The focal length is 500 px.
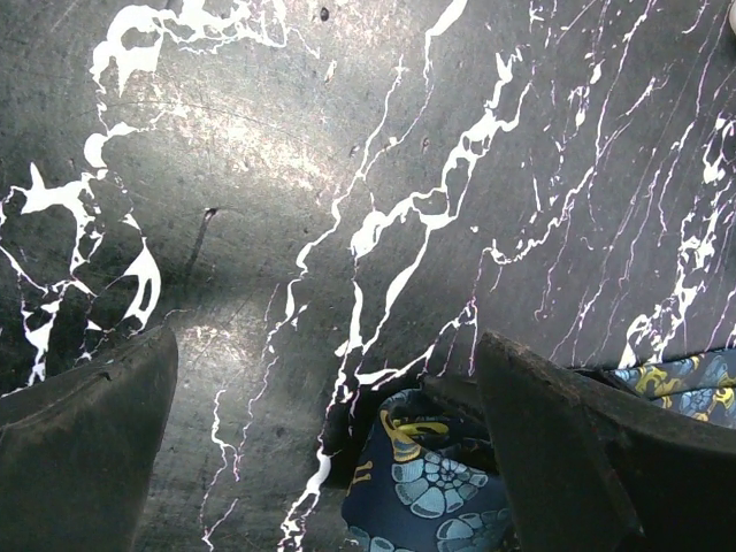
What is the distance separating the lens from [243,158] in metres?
0.169

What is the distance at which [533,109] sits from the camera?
0.771 feet

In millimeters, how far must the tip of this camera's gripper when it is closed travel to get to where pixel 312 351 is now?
55

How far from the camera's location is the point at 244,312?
182 millimetres

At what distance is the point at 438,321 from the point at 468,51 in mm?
117

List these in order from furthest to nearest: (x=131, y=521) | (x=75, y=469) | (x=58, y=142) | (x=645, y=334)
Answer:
1. (x=645, y=334)
2. (x=58, y=142)
3. (x=131, y=521)
4. (x=75, y=469)

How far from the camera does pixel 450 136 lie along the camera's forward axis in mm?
213

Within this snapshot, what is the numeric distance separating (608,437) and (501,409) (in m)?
0.049

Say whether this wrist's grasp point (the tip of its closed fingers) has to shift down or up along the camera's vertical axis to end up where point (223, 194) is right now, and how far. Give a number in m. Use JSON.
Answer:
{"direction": "up", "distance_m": 0.047}

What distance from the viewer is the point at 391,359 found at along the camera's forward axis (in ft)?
0.737

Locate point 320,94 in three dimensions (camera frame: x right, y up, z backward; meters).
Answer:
(-0.017, 0.065, -0.179)

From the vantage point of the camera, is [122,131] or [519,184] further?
[519,184]

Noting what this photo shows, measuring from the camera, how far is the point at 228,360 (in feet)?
0.602

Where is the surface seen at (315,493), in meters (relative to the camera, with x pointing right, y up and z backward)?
(-0.024, -0.098, -0.220)

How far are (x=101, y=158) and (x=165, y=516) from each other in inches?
5.30

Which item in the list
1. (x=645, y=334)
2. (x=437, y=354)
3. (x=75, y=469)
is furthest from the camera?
(x=645, y=334)

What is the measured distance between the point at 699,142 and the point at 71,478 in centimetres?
36.1

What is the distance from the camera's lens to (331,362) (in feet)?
0.683

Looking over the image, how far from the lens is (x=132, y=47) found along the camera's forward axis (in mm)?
144

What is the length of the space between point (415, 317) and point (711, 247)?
0.811 ft

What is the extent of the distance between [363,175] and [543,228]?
0.362 ft

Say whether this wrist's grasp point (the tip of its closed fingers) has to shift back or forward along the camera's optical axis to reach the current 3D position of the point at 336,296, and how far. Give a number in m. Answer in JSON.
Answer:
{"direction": "forward", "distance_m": 0.053}

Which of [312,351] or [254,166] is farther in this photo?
[312,351]

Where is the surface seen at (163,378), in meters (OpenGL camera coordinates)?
(-0.056, -0.028, -0.132)

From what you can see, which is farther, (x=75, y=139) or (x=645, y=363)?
(x=645, y=363)

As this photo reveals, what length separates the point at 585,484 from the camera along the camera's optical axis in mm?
88

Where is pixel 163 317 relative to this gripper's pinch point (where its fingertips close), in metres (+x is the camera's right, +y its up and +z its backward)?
(-0.057, 0.005, -0.018)
